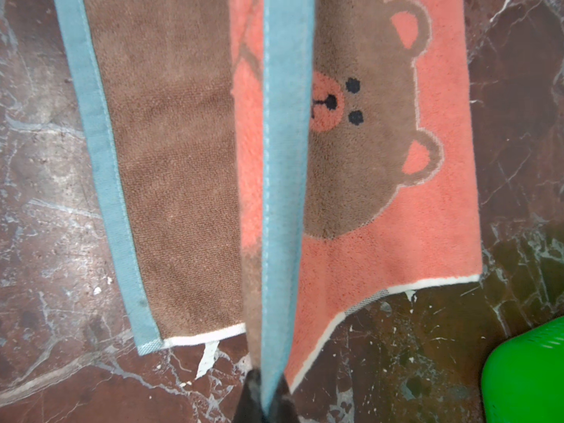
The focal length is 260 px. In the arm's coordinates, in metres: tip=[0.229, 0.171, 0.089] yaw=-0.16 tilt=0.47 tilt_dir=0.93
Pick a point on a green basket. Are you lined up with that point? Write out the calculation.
Green basket: pixel (560, 376)
Spot straight below the gripper: (230, 306)
Offset right in the picture ≈ 0.220 m
Offset up in the picture ≈ -0.047 m
Picture right, in the arm's axes = (cos(yaw), sin(yaw)) = (cos(-0.16), sin(-0.16)) = (0.987, -0.159)
Picture up, in the arm's axes = (-sin(yaw), cos(yaw)) = (0.159, 0.987)
Move = offset right × picture right + offset up × picture up = 0.220 × (0.987, -0.159) + (-0.047) × (0.159, 0.987) = (0.210, -0.081) m
Target = tip + move = (0.229, 0.171) + (0.210, -0.081) = (0.439, 0.090) m
Length of the move = √(0.210² + (-0.081)²) = 0.225 m
Lined up (within 0.02 m)? 0.225 ≥ 0.02, so no
